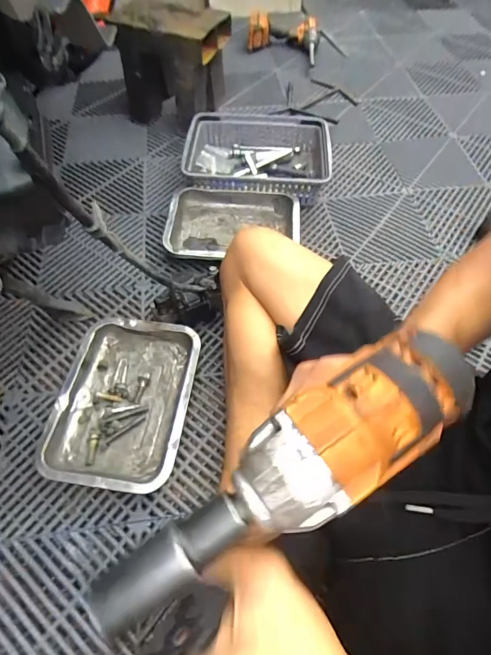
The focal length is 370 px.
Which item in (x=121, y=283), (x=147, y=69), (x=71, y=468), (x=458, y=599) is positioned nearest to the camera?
(x=458, y=599)

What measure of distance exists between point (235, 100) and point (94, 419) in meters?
0.930

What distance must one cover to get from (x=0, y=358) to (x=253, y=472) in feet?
1.980

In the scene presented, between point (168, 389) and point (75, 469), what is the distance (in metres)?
0.169

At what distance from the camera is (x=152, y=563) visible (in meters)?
0.177

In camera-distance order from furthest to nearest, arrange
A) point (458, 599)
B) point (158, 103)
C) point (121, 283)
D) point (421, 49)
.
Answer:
point (421, 49) > point (158, 103) > point (121, 283) > point (458, 599)

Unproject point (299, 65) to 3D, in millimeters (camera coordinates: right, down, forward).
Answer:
(163, -790, 1112)

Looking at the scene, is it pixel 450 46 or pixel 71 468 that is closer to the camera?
pixel 71 468

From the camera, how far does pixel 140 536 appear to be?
481mm

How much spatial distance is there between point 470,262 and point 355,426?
0.279 m

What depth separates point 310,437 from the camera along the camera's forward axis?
0.177 m

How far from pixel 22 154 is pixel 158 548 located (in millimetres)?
307

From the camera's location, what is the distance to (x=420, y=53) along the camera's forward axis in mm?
1164

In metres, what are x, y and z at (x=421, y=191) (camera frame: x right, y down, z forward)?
(0.398, -0.306, 0.836)

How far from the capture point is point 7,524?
48.6 cm

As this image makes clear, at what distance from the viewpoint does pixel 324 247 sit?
0.750 m

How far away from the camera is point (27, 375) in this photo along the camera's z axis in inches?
23.52

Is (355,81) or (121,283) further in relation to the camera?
(355,81)

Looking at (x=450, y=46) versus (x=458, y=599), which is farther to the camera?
(x=450, y=46)

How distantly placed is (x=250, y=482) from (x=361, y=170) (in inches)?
34.37

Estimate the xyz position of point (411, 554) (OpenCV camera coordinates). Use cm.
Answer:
(15.0, 20.5, 33.6)

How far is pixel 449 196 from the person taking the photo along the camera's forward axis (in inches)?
32.68

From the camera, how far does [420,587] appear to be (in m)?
0.325
